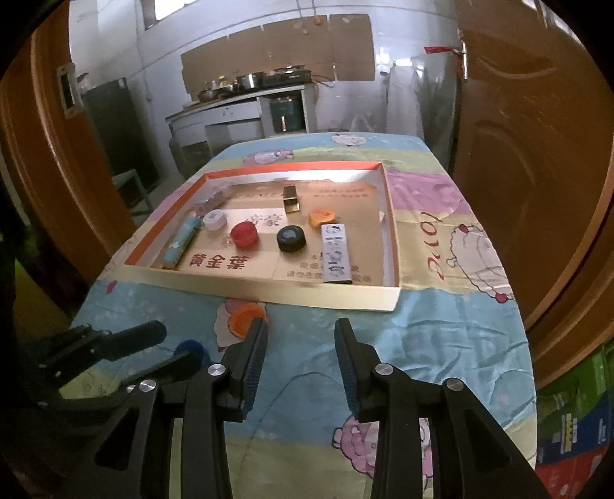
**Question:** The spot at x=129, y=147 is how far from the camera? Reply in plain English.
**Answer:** The spot at x=129, y=147 lies at roughly 1868 mm from the camera.

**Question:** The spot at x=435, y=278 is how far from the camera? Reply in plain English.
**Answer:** The spot at x=435, y=278 lies at roughly 197 mm from the camera.

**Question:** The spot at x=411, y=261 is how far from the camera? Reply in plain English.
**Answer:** The spot at x=411, y=261 lies at roughly 216 mm from the camera.

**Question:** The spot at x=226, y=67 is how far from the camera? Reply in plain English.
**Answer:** The spot at x=226, y=67 lies at roughly 1540 mm from the camera.

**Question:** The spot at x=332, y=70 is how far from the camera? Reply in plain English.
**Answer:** The spot at x=332, y=70 lies at roughly 1474 mm from the camera.

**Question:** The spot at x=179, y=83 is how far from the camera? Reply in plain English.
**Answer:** The spot at x=179, y=83 lies at roughly 1655 mm from the camera.

